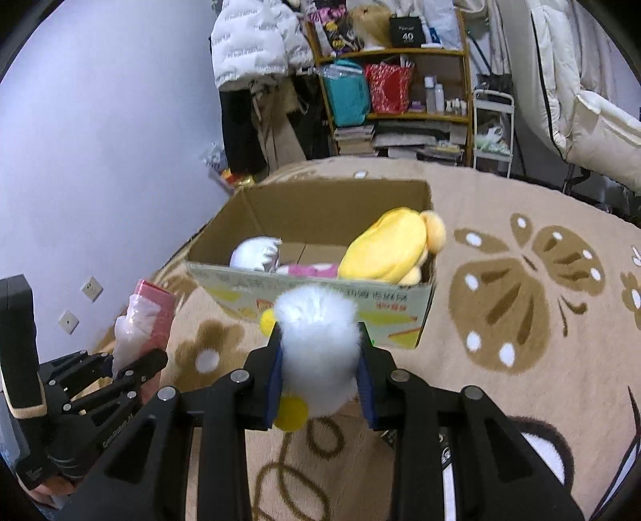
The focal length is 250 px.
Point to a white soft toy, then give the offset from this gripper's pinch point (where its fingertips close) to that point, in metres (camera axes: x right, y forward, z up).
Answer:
(254, 253), offset (-0.070, 0.126, 0.049)

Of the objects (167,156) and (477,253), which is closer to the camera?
(477,253)

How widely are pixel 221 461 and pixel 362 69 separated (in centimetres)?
125.5

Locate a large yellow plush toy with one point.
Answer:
(392, 249)

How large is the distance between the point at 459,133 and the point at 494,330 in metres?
1.109

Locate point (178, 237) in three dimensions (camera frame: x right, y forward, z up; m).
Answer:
(-0.756, 1.161, 0.155)

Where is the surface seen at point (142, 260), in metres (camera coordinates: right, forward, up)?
(-0.877, 0.996, 0.028)

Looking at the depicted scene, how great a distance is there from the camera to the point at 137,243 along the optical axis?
95.3cm

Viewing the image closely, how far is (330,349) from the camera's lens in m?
0.095

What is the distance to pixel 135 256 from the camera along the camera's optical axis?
37.60 inches

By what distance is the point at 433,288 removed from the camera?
0.522ft

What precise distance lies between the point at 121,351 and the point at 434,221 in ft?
0.875

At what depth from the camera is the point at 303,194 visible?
30.6cm

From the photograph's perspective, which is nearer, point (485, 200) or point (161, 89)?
point (485, 200)

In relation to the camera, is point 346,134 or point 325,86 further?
point 346,134

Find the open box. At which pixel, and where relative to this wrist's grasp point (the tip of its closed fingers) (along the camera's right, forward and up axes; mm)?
(320, 208), offset (0, 187, 111)

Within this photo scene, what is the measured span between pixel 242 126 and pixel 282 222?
0.924 meters

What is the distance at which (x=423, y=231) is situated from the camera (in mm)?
169

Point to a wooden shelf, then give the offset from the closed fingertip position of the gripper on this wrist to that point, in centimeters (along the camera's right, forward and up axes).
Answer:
(419,116), offset (45.8, 78.9, 72.4)

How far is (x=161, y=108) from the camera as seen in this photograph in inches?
32.72

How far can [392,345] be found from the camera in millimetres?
241
